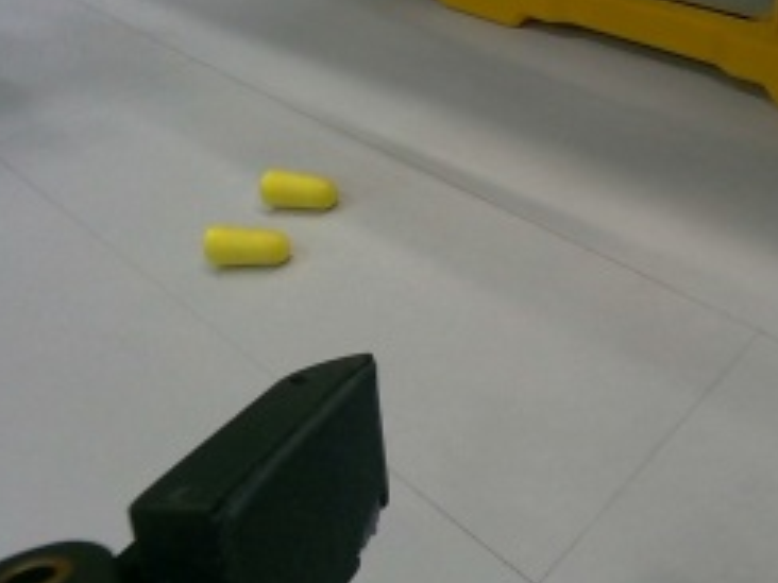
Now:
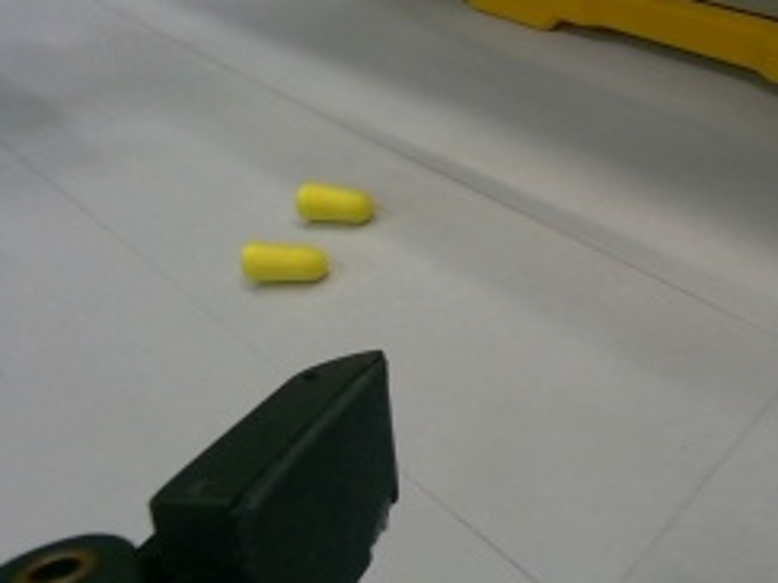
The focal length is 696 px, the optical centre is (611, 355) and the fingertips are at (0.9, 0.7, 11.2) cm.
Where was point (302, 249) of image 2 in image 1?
[266, 233]
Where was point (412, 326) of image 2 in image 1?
[378, 309]
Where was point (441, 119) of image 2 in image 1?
[408, 111]
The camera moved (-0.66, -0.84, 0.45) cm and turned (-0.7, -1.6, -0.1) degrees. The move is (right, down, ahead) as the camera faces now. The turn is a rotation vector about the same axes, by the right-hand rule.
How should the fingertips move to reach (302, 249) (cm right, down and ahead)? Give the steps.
Match in image 1: (266, 233)
Lens distortion: small
Corrected for the turn = (266, 233) rotated by (0.7, 1.6, 0.1) degrees = (289, 225)
Shift in y = 225 - 249 = -24 px
Pixels from centre = 225 - 355 = -130 px
Depth = (focal length * move down - pixels from centre * move ahead) / shift = (696 * (-0.84) - (-130) * 0.45) / (-24) = (-584.64 - (-58.5)) / (-24) = -526.14 / (-24) = 21.9 cm
Right of the camera = (x - centre x) * depth / focal length = (302 - 611) * 21.9 / 696 = -9.7 cm
Down from the camera = (y - centre y) * depth / focal length = (249 - 355) * 21.9 / 696 = -3.3 cm
Offset = (right, down, depth) - fingertips = (-9.7, -3.3, 21.9) - (0.9, 0.7, 11.2) = (-10.6, -4.0, 10.7) cm
Between the fingers? no
